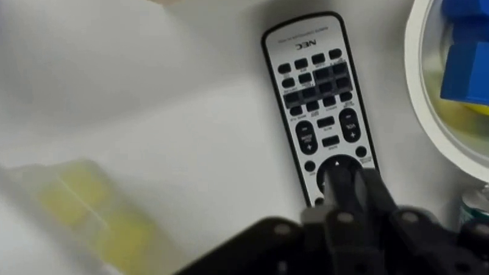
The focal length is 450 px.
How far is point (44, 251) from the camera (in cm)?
16.7
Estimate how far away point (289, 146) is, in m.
0.292
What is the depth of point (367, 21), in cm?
27.6
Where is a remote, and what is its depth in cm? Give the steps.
Position in the image: (305, 44)
Opposite edges: (282, 118), (361, 97)
Size in the image = sqrt((361 - 282)^2 + (118 - 97)^2) = 82 px
Actual size: about 5.0 cm
Distance from the camera = focal length * actual size / size in the image = 450 * 5.0 / 82 = 27.4 cm
